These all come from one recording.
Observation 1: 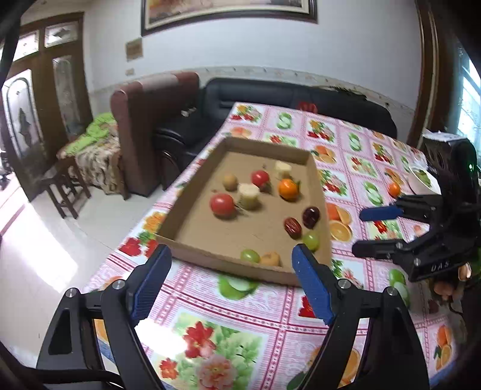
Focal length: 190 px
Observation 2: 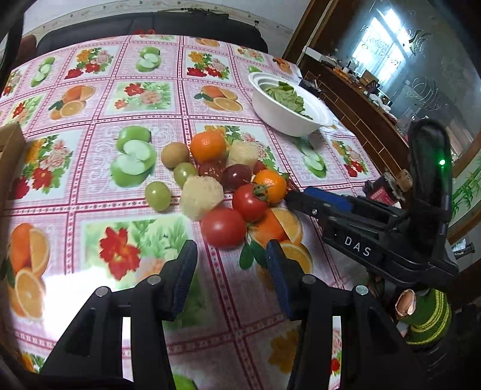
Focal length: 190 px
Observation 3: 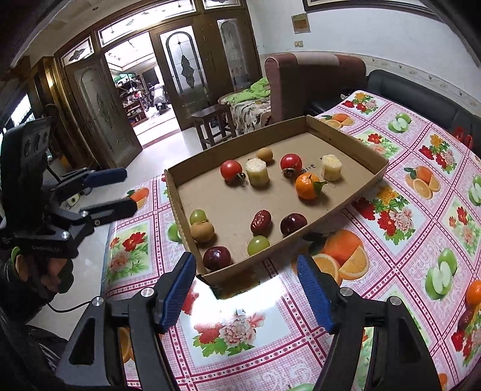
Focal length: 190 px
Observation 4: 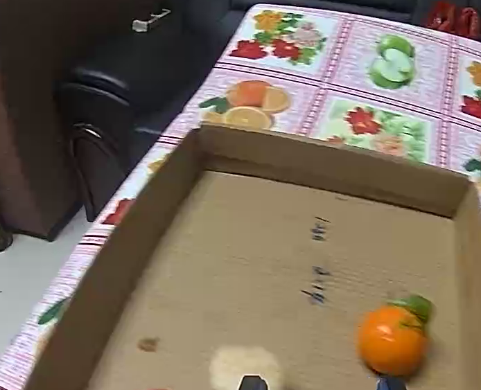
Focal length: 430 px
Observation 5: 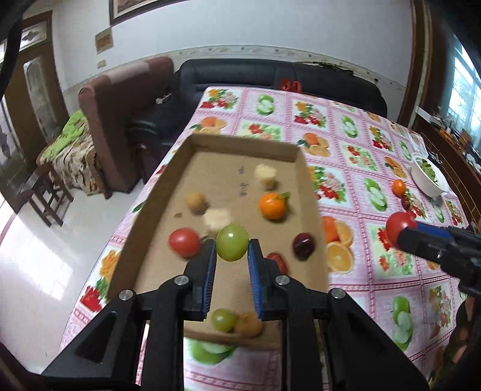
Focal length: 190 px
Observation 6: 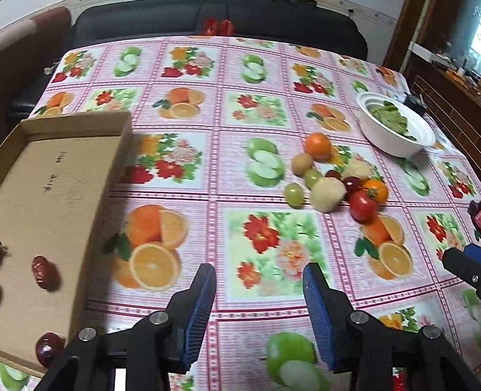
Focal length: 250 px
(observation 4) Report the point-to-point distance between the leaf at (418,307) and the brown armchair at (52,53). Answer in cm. 128.0
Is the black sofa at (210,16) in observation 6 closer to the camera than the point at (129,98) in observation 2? nope
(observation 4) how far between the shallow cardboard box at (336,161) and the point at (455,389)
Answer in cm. 17.2
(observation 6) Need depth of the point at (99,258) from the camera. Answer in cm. 20.1
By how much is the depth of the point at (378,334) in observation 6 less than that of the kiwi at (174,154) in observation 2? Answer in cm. 10.4
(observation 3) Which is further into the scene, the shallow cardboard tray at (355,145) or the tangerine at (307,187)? shallow cardboard tray
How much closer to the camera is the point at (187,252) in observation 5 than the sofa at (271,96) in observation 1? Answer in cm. 119.3
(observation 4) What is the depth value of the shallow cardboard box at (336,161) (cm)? 29.5
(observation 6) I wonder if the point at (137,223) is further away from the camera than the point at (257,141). nope
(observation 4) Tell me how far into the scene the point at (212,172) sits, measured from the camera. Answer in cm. 33.0
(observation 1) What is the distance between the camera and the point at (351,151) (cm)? 47.3
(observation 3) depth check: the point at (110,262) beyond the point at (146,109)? nope
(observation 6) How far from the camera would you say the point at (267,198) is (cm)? 27.1
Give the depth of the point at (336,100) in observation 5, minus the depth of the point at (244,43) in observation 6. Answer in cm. 69.7
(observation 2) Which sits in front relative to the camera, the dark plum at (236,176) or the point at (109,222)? point at (109,222)
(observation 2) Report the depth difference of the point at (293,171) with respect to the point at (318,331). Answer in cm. 18.9
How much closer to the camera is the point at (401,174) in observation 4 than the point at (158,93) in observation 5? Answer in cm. 104.6
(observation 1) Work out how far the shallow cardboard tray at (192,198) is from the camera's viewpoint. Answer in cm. 29.2
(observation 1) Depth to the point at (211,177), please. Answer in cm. 35.4
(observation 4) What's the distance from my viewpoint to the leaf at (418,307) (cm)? 19.8
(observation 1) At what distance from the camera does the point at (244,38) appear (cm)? 129.6
